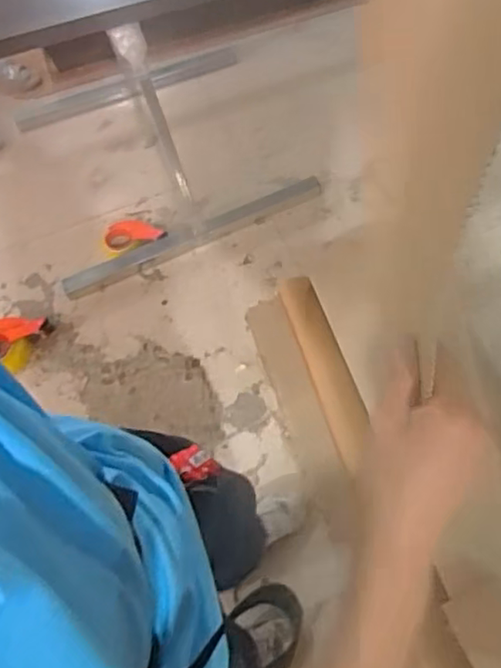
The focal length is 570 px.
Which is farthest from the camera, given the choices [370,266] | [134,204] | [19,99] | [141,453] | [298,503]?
[19,99]

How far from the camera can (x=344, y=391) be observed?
1.531 metres

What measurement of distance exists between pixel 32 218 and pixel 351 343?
3.677 feet

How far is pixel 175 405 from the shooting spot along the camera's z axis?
159.9 centimetres

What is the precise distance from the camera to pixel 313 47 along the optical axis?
6.683 ft

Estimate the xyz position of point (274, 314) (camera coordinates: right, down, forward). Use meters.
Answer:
(0.074, -0.071, 1.650)

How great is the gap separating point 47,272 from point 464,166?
132.9 centimetres

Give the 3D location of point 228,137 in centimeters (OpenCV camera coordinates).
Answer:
(-8.0, -68.6, 192.2)

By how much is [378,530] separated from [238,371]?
4.070 feet

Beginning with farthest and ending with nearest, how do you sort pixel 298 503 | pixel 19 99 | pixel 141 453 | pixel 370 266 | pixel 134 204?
1. pixel 19 99
2. pixel 134 204
3. pixel 370 266
4. pixel 298 503
5. pixel 141 453

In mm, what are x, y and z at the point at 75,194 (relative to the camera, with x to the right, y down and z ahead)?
(-557, -473, 1935)

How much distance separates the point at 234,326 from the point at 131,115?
3.065ft

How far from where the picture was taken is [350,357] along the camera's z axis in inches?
61.20

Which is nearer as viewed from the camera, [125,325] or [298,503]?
[298,503]

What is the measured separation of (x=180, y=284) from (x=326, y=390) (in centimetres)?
51.9

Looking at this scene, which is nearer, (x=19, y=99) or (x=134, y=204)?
(x=134, y=204)

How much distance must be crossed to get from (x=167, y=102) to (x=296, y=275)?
88.2cm

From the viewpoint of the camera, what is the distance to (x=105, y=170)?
1.927 m

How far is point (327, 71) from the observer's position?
193.8cm

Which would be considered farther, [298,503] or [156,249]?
[156,249]

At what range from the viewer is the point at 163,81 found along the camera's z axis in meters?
2.116

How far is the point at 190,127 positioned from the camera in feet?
6.430

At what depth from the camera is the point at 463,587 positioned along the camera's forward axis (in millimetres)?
1248
